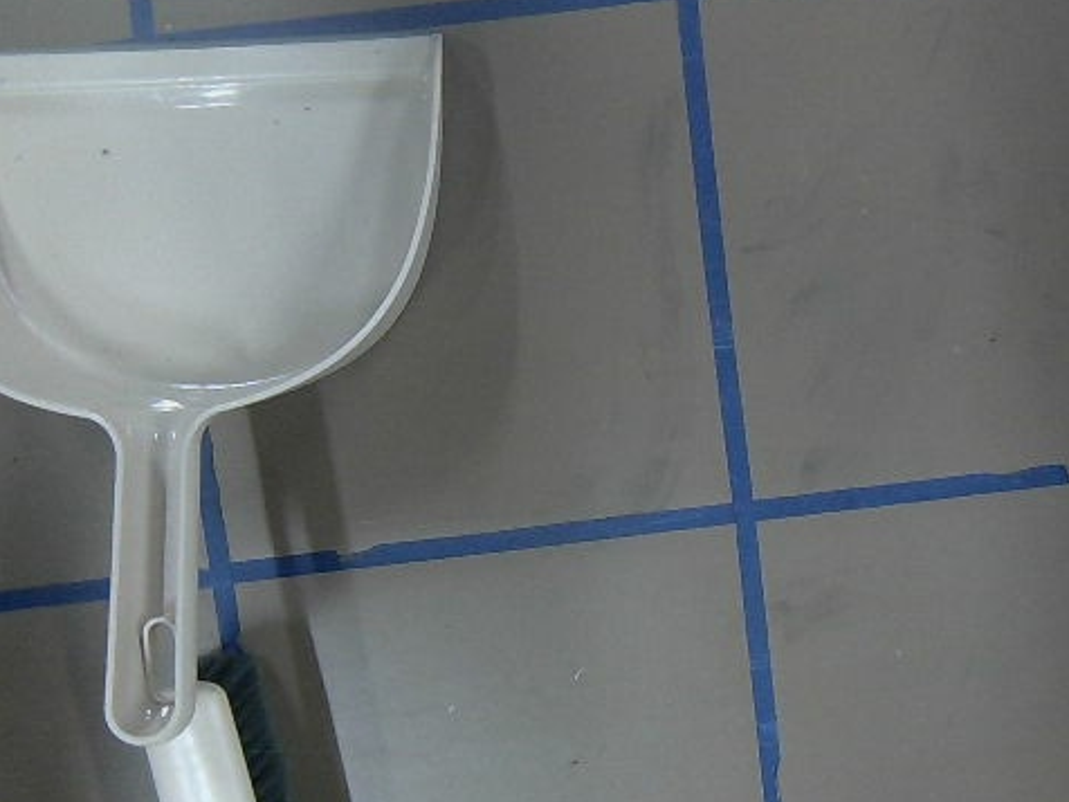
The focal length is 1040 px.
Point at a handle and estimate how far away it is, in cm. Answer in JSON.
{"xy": [156, 450], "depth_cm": 41.2}
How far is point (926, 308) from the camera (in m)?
0.48
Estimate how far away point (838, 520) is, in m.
0.49
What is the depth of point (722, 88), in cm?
46.9
